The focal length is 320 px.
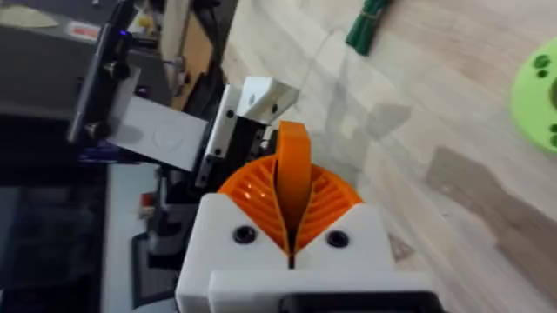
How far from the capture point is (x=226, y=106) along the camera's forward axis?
0.312 meters

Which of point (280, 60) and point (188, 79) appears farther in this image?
point (188, 79)

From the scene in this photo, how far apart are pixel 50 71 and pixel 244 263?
317.1 cm

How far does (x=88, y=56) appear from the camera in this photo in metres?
2.649

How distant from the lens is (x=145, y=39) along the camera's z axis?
314.3 centimetres

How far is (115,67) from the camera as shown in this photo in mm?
305

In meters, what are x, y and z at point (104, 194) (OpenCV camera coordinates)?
(-1.980, 0.477, 3.535)

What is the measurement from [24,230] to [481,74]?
158.48 inches

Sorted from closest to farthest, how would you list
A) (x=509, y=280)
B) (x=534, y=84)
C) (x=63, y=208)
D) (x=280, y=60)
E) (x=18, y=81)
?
(x=534, y=84)
(x=509, y=280)
(x=280, y=60)
(x=18, y=81)
(x=63, y=208)

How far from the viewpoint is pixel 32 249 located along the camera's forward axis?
10.209 ft

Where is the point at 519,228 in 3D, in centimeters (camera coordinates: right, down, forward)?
(18.3, 5.9, 24.5)

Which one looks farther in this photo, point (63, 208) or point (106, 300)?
point (63, 208)

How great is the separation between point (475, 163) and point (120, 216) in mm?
3797

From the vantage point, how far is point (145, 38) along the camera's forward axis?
3169mm

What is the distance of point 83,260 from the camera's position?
3.222 meters

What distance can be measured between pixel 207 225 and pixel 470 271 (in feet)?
0.806

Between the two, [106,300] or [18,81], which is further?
[106,300]

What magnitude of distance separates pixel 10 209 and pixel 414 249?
3.991 metres

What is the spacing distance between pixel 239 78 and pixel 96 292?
3.320 meters

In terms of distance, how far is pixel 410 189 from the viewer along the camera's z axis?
33.6 cm

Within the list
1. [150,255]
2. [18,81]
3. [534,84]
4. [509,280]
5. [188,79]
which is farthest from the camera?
[18,81]

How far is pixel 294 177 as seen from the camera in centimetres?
18.3

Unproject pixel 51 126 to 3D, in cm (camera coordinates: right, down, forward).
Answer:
(-208.4, -22.7, 287.4)
